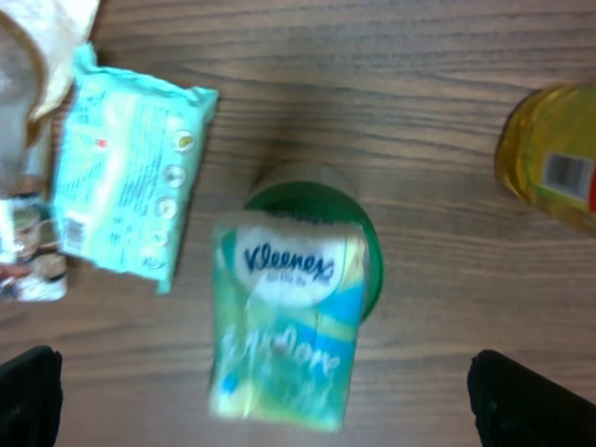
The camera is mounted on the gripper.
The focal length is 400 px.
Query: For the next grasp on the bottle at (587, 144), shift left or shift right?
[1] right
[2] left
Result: [1] right
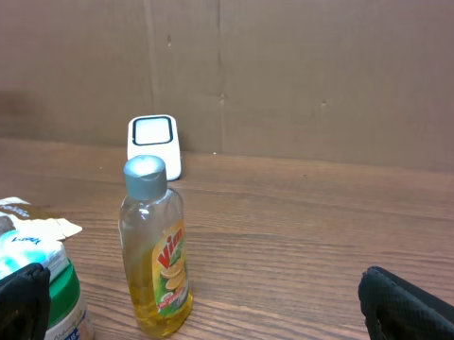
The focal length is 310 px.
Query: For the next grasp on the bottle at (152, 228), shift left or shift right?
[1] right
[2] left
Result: [2] left
